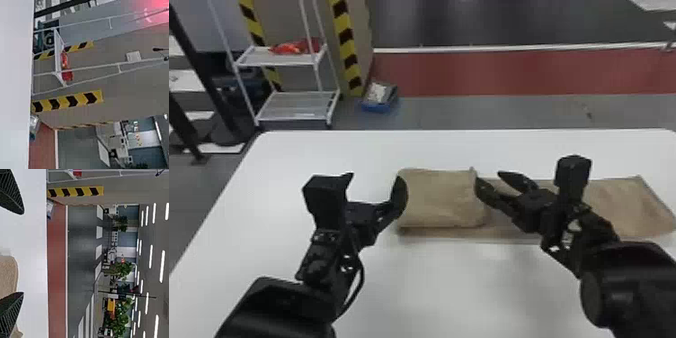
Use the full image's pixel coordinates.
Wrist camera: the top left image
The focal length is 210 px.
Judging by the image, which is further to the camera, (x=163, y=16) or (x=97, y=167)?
(x=97, y=167)

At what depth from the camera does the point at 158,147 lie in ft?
42.45

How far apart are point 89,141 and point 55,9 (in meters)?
3.91

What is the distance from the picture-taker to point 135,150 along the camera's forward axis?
43.199 feet

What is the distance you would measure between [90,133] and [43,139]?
10.506ft

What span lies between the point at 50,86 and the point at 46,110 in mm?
259

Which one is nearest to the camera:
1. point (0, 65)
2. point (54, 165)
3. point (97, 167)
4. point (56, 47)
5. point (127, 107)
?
point (0, 65)

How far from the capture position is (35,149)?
7.765 ft

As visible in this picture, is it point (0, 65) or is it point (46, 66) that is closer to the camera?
point (0, 65)

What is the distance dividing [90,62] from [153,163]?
12.07m

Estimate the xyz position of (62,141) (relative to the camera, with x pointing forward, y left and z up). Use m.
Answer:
(3.325, 0.364, -0.895)

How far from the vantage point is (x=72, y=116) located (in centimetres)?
243.5

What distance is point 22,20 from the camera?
482 millimetres

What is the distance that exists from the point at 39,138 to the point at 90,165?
8.953ft

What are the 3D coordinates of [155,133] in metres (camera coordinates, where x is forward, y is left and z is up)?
(13.176, -3.986, -2.850)

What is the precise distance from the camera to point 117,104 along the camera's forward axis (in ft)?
7.39

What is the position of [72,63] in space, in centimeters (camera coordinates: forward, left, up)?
(231.9, 14.8, 23.5)

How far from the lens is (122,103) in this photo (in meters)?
2.25

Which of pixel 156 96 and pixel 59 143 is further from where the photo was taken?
pixel 59 143

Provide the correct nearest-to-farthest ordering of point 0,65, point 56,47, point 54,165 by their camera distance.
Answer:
point 0,65 < point 56,47 < point 54,165

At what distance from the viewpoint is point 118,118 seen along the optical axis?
2.61 meters

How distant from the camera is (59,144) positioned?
3.17 m

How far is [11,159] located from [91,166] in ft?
16.24
